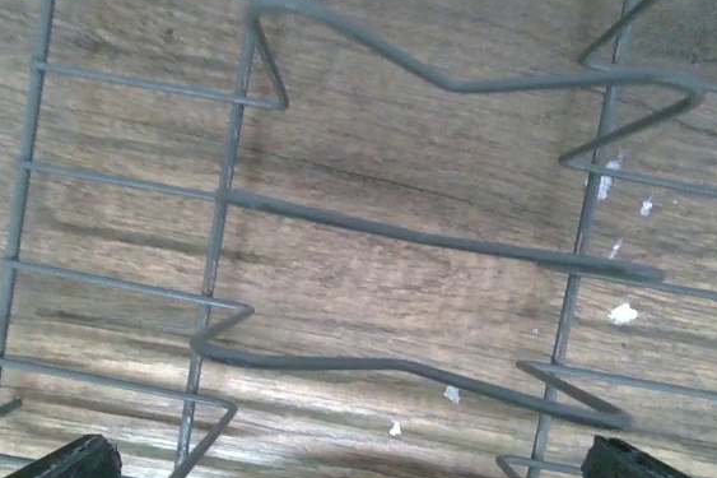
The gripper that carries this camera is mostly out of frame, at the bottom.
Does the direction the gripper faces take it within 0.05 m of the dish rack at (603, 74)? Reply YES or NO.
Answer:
NO
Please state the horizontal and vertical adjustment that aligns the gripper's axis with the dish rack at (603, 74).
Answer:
0.081 m right; 0.067 m up
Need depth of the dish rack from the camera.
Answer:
0.160 m
